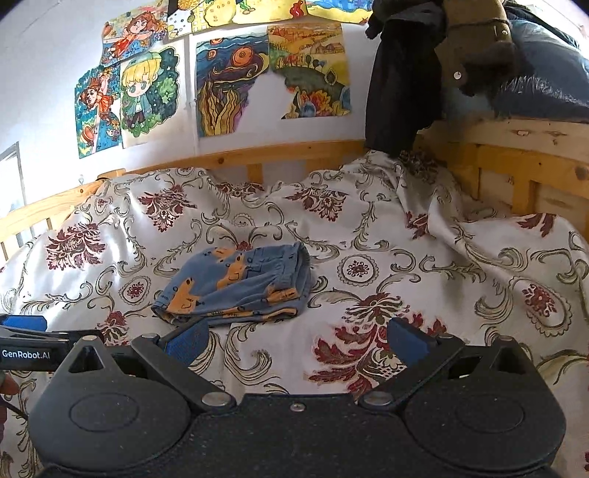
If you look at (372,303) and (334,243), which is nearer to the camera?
(372,303)

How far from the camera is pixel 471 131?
0.511m

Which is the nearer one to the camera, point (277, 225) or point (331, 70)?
point (277, 225)

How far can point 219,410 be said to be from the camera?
51 millimetres

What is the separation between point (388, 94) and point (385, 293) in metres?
0.469

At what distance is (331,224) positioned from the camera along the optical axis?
563 millimetres

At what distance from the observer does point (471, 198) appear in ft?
1.770

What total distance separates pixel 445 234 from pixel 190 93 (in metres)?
0.877

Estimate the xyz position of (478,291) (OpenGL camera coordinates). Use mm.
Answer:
(216, -46, -277)

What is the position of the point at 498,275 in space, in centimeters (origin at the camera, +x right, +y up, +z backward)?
(21.5, -2.4, -23.7)

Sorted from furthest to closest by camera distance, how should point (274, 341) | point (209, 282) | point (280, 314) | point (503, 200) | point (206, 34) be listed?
point (206, 34)
point (503, 200)
point (209, 282)
point (280, 314)
point (274, 341)

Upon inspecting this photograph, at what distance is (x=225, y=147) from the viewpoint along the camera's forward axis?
0.847 m

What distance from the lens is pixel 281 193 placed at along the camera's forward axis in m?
0.644

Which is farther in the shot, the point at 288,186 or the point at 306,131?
the point at 306,131

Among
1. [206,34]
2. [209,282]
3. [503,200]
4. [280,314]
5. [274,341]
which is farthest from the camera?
[206,34]

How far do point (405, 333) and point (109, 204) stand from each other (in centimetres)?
70.6

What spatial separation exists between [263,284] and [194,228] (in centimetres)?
28.9

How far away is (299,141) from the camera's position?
854mm

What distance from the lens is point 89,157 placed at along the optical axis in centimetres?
80.3

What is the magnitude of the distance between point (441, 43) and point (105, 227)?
796 mm

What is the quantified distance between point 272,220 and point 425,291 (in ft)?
1.187

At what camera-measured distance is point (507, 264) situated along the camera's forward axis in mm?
248

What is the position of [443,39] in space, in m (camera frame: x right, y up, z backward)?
(0.287, 0.422, -0.359)
